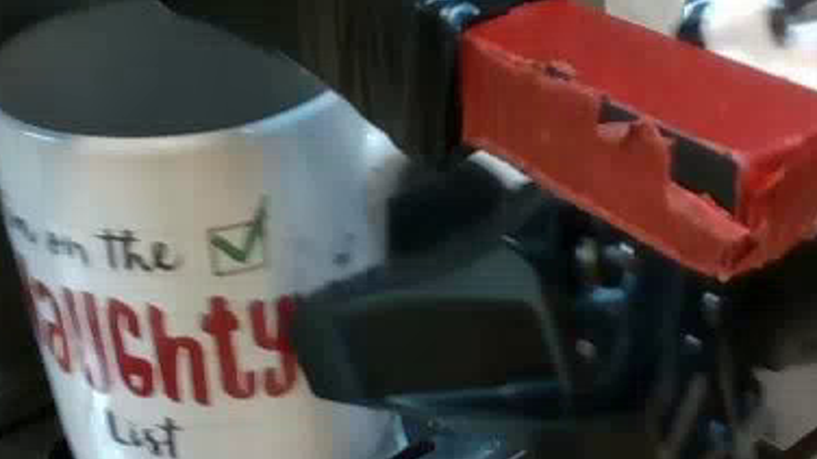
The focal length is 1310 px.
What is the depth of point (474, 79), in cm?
16.4
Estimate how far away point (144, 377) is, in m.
0.28
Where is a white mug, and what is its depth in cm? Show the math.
Pixel: (187, 183)
Endpoints: (26, 299), (380, 204)
Apparent size = √((380 − 26)² + (299 − 204)²) = 367 px
Actual size ≈ 7.7 cm
Depth = focal length × actual size / apparent size = 1310 × 7.7 / 367 = 27.5 cm
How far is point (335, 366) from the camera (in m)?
0.27
